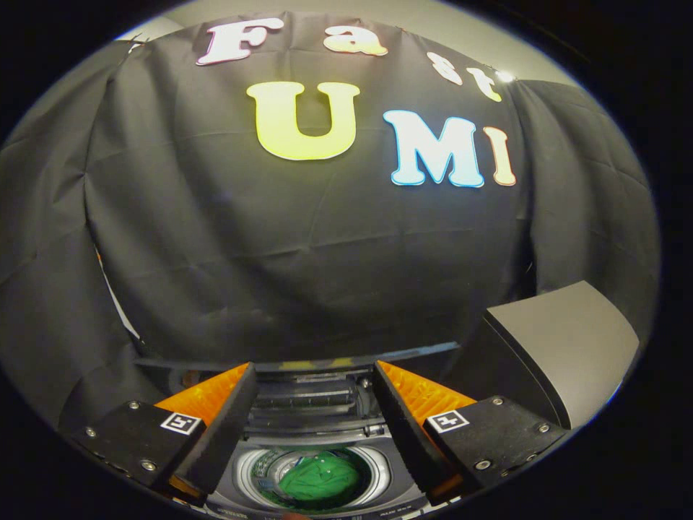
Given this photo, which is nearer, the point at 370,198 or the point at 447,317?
the point at 370,198

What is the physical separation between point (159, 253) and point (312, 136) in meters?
0.578

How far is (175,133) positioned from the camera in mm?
413

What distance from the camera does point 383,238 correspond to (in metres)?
0.760

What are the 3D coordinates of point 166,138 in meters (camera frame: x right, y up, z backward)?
(-0.456, 0.384, -0.403)

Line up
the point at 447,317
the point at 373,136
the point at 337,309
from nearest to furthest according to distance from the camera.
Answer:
the point at 373,136, the point at 337,309, the point at 447,317

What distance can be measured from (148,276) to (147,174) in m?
0.321

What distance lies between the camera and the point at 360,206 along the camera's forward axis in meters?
0.711

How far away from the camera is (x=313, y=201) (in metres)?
0.666

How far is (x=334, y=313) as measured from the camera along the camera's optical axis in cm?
77.2

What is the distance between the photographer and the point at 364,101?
23.54 inches

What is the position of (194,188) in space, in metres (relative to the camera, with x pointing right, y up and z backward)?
(-0.395, 0.225, -0.508)

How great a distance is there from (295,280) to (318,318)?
170 mm

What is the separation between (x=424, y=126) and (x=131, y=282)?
3.508ft

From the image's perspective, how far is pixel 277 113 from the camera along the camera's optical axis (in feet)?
1.732

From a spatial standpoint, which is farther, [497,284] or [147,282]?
[497,284]

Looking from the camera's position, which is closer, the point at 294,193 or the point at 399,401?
the point at 399,401

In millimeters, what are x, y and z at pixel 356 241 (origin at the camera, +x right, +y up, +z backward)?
(31, 66, -740)

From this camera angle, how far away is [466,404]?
0.084 meters

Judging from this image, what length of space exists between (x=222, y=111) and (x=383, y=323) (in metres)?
0.956

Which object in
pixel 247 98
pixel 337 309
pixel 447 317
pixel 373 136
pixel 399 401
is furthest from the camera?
pixel 447 317

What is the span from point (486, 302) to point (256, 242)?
102.8 centimetres

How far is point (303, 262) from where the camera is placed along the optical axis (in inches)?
27.92
